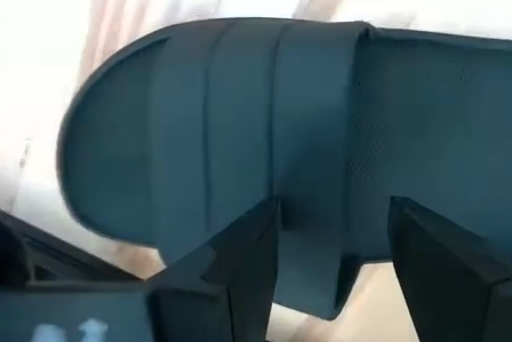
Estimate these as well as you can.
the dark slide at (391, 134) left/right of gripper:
right
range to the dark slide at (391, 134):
5.0 inches
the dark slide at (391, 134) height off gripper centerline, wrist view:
up: 0.7 inches
